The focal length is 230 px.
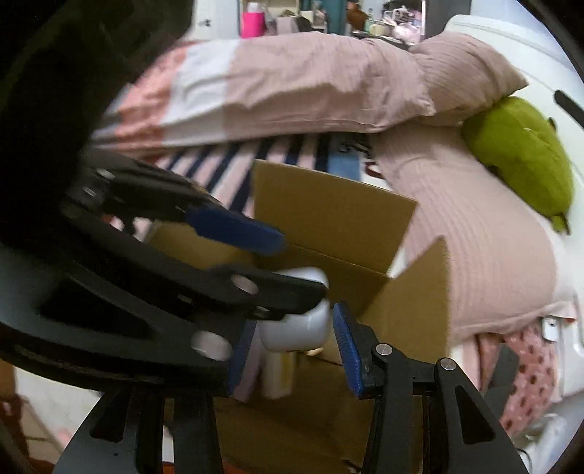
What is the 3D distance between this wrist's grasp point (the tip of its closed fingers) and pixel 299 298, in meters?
0.05

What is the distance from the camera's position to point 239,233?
0.13 metres

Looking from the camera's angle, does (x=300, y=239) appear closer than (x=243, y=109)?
Yes

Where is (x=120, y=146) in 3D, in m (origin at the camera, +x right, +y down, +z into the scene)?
(-0.444, -0.266, 0.415)

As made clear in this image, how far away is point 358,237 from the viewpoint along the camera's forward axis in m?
0.17

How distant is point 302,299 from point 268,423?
7.28 inches

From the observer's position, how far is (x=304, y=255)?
0.652ft

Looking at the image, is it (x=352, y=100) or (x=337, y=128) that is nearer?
(x=352, y=100)

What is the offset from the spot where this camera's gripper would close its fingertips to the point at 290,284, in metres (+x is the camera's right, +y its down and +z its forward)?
(-0.001, -0.023, -0.048)

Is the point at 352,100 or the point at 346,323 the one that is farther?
the point at 352,100

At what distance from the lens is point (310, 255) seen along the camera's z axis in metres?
0.20

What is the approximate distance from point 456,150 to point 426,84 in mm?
167

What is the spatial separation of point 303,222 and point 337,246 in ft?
0.11

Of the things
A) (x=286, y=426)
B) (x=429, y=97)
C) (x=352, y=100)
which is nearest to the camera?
(x=286, y=426)

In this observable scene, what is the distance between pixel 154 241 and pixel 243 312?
10.8cm

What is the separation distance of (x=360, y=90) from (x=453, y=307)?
39.1cm

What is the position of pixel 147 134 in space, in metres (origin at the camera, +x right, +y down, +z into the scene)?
(-0.350, -0.278, 0.413)

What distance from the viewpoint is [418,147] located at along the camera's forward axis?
366mm

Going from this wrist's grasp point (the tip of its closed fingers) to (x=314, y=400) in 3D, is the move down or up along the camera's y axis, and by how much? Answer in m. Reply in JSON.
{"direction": "down", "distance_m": 0.126}

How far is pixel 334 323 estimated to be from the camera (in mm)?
111

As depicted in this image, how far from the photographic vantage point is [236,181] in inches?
15.84

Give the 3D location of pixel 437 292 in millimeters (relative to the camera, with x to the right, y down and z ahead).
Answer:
(83, 25, 106)

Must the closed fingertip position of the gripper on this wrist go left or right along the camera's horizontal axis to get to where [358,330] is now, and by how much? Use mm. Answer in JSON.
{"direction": "right", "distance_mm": 28}

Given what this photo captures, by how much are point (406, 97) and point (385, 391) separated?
1.334 feet

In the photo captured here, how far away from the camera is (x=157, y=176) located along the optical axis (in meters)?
0.09

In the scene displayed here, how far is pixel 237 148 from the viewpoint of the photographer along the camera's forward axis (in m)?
0.47

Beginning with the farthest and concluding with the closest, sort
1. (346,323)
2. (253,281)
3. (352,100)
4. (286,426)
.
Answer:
(352,100) → (286,426) → (346,323) → (253,281)
